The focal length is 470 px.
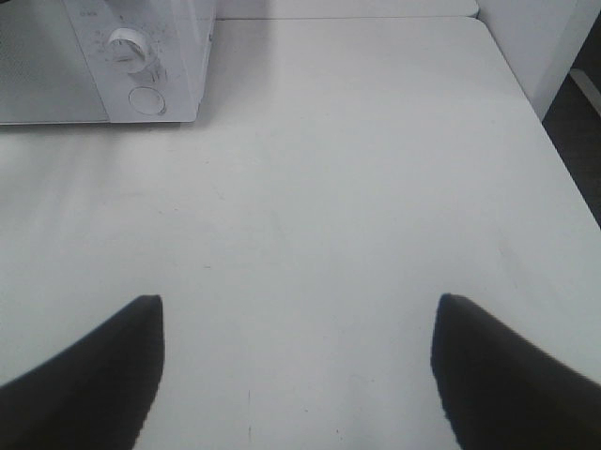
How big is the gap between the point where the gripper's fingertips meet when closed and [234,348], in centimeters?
26.3

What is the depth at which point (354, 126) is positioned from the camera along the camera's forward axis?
53.6 centimetres

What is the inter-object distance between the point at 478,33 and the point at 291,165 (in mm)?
369

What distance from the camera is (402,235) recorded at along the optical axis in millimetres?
436

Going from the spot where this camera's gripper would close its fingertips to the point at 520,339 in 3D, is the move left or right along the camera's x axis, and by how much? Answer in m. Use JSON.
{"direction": "right", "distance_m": 0.044}

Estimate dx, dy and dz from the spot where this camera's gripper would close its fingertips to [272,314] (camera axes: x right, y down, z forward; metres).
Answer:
(-0.023, 0.057, 0.264)

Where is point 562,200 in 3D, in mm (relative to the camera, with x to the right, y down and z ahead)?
(259, -7, 468)

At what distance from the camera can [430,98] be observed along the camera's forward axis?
22.41 inches

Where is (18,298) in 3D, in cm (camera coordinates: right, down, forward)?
(-23.5, 7.6, 39.4)

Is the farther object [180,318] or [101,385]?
[180,318]

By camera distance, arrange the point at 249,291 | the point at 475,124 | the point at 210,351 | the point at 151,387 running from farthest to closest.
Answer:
the point at 475,124, the point at 249,291, the point at 210,351, the point at 151,387

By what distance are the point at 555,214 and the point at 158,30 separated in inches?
16.19

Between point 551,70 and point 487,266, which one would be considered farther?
point 551,70

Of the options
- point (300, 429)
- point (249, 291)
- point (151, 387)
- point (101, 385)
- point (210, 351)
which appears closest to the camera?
point (101, 385)

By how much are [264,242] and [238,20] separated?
39.6 cm

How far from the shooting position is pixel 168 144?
51.3cm

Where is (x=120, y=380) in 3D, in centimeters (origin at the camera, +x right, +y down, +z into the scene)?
(-3.5, 3.4, 9.2)

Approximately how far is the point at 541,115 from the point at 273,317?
0.435 metres

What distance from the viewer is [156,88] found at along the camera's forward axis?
18.77 inches

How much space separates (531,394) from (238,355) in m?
0.309

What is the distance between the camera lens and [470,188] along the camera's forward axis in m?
0.476

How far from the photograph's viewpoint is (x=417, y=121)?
0.542 m

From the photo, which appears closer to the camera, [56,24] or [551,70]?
[56,24]

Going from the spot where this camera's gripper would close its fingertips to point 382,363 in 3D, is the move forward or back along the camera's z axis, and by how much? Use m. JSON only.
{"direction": "forward", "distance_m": 0.239}

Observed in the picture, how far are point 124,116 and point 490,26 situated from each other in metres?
0.511

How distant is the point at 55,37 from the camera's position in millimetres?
432

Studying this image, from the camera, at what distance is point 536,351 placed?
91 millimetres
